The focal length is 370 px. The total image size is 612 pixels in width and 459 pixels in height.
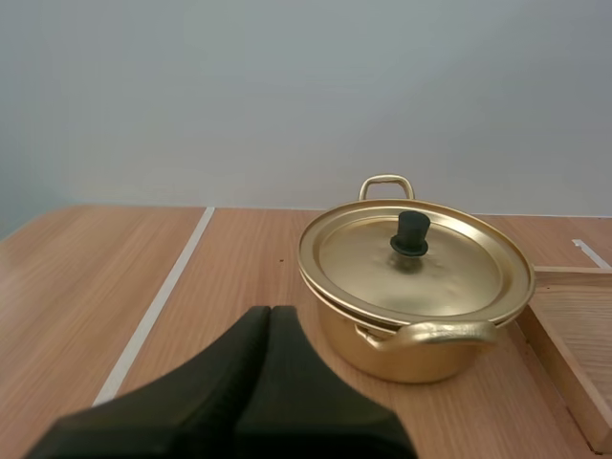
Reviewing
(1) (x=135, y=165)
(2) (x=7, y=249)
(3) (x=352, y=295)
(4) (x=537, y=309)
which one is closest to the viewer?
(3) (x=352, y=295)

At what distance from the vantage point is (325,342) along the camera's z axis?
299mm

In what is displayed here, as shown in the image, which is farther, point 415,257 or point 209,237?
point 209,237

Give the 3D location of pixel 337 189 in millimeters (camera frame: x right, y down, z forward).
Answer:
(31, -50, 485)

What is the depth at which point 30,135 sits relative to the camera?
45.7 cm

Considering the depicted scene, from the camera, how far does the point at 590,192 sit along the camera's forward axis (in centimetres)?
47.1

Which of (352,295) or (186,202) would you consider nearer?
(352,295)

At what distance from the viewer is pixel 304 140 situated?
17.72 inches

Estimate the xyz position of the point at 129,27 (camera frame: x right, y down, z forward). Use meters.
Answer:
(-0.194, -0.213, 0.389)

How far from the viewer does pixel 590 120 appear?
0.422 m

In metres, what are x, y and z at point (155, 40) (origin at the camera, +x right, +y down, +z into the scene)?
(-0.169, -0.202, 0.395)

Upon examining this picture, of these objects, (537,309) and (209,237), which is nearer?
(537,309)

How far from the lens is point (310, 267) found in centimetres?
26.6

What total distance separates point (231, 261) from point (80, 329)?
0.484 feet

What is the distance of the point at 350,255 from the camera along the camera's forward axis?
0.918 ft

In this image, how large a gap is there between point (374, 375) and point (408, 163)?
28.1 centimetres

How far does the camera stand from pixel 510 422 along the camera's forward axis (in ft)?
0.788

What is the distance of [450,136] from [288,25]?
0.222 meters

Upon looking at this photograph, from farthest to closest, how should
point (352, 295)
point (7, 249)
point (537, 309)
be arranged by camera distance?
point (7, 249) → point (537, 309) → point (352, 295)

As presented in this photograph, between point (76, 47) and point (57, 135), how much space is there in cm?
11.4

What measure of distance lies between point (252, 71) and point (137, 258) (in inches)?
9.45

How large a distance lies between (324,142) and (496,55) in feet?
0.677

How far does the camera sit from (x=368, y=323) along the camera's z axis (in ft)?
0.728
